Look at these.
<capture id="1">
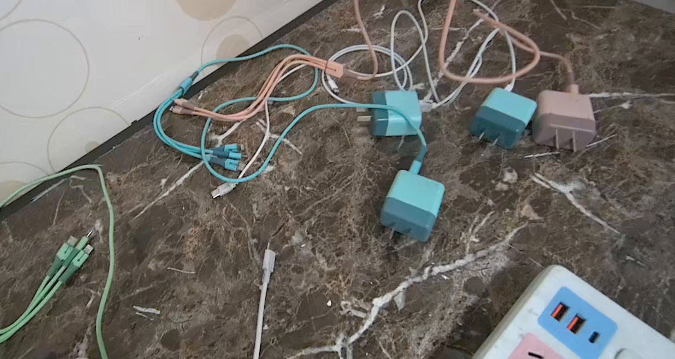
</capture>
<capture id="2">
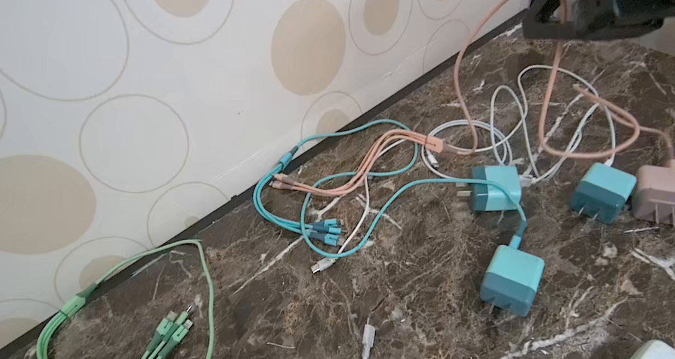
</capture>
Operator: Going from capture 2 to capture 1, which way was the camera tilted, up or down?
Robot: down
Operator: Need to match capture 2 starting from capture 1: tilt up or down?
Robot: up
